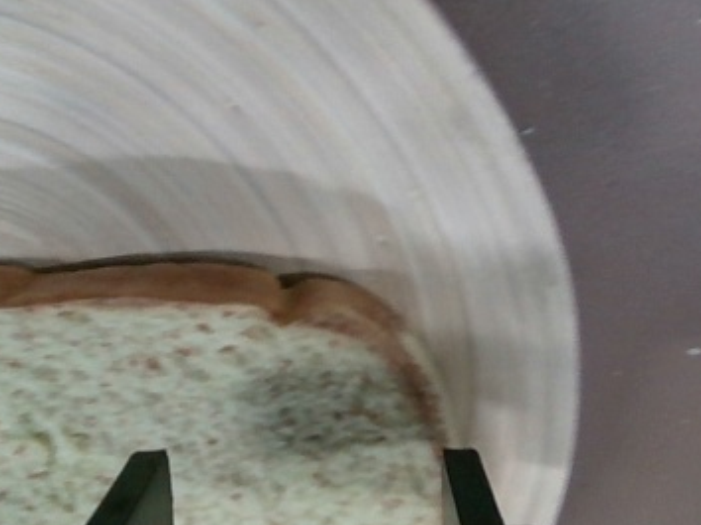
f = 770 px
Input: Is the pointing axis of your fingers within 2in of the plate near <113, 24>?
(a) Yes
(b) No
Output: b
Input: For the TCP to reach the bread near <173, 420>, what translation is needed in the TCP frame?
(a) left 1.3in, up 0.2in and forward 0.9in
(b) right 1.3in, up 0.2in and forward 0.9in
Output: a
Input: Along the direction of approach, how far does the plate near <113, 24> lie ahead of the tips?
Output: 0.4in
